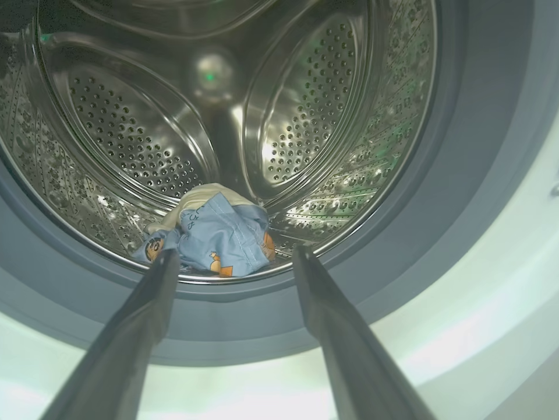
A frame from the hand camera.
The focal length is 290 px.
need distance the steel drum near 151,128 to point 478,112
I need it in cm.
Straight line: 38.8cm.
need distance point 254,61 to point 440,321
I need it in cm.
Straight line: 36.9cm.
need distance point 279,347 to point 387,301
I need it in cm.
Straight line: 7.9cm.
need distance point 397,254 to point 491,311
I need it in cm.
Straight line: 8.7cm.
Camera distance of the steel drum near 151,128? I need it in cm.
40.0cm, roughly.
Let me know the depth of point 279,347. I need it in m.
Somewhere near 0.201m.
